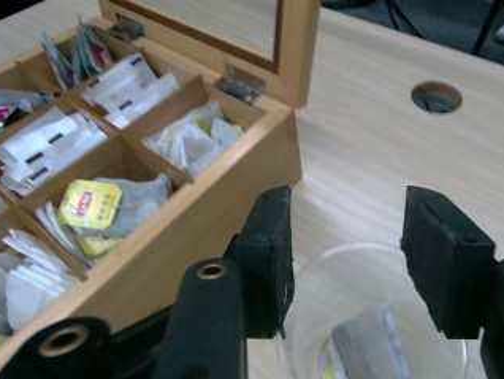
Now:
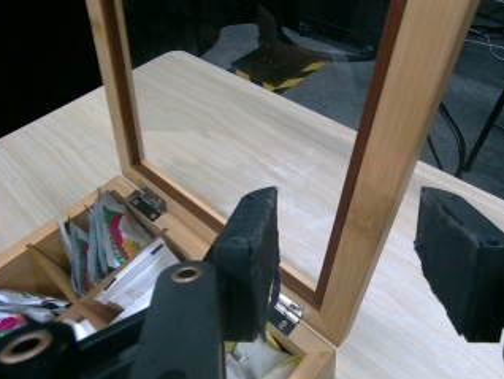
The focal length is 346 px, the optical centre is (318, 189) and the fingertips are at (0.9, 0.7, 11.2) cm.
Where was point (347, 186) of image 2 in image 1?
out of view
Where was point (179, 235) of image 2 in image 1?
[156, 49]
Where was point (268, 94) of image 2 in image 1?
out of view
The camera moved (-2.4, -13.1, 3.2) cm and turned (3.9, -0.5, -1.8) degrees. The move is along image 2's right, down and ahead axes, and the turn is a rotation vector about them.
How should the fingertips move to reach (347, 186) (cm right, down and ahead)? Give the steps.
In image 1: out of view, so can't triangulate
Depth by eye ~ 14.9 cm
Right of the camera = (x - centre x) * depth / focal length = (347 - 318) * 14.9 / 346 = 1.2 cm
Down from the camera = (y - centre y) * depth / focal length = (186 - 189) * 14.9 / 346 = -0.1 cm
From the fingertips = (right, down, depth) - fingertips = (1.2, -0.1, 14.9) - (0.9, 0.7, 11.2) = (0.3, -0.8, 3.7) cm
Would the fingertips close on that exact spot? no
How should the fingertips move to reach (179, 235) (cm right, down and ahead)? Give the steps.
In image 1: (156, 49)
Lens distortion: small
Without the rotation = (156, 49) rotated by (-3.9, 0.5, 1.8) degrees = (168, 71)
Shift in y = 71 - 235 = -164 px
Pixels from centre = 71 - 189 = -118 px
Depth = (focal length * move down - pixels from centre * move ahead) / shift = (346 * (-13.1) - (-118) * 3.2) / (-164) = (-4532.6 - (-377.6)) / (-164) = -4155 / (-164) = 25.3 cm
Right of the camera = (x - centre x) * depth / focal length = (179 - 318) * 25.3 / 346 = -10.2 cm
Down from the camera = (y - centre y) * depth / focal length = (235 - 189) * 25.3 / 346 = 3.4 cm
From the fingertips = (right, down, depth) - fingertips = (-10.2, 3.4, 25.3) - (0.9, 0.7, 11.2) = (-11.1, 2.7, 14.1) cm
Would the fingertips close on that exact spot? no
